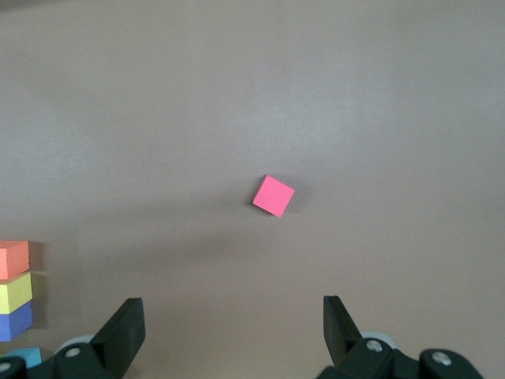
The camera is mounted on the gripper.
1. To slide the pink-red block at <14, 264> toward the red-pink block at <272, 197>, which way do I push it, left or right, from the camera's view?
right
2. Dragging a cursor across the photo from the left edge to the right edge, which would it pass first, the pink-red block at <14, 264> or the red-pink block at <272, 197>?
the pink-red block
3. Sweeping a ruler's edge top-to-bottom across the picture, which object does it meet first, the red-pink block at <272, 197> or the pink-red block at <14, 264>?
the red-pink block
